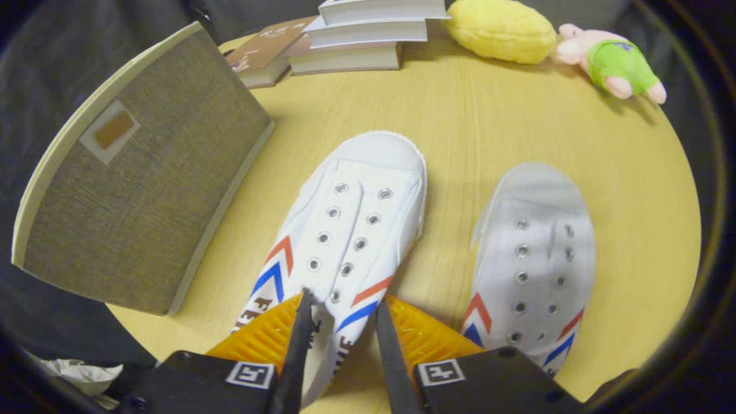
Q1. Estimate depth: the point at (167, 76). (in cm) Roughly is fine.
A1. 13 cm

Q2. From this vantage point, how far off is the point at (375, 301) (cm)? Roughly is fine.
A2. 14 cm

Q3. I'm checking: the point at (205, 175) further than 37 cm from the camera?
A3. nope

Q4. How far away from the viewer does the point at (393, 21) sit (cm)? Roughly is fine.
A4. 24 cm

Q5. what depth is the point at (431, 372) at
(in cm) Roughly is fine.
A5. 7 cm

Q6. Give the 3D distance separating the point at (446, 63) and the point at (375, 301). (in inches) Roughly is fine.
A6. 14 in

